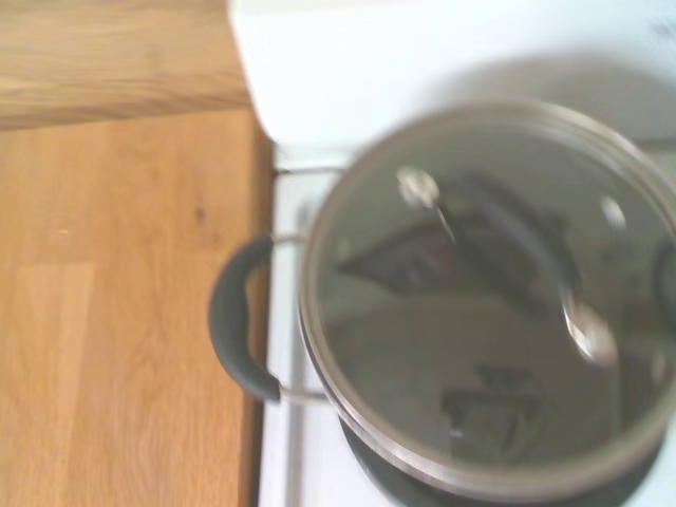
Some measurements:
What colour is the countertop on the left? The countertop is a light brown wood colour.
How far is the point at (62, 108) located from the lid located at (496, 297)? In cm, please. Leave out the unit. 34.6
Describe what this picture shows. A slightly blurry view from above shows a covered pot on a white stove next to a wooden counter.
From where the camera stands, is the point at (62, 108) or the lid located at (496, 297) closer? lid located at (496, 297)
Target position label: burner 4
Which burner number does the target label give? Burner 4.
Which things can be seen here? There is a pot with a glass lid, a white stove and a wooden countertop.
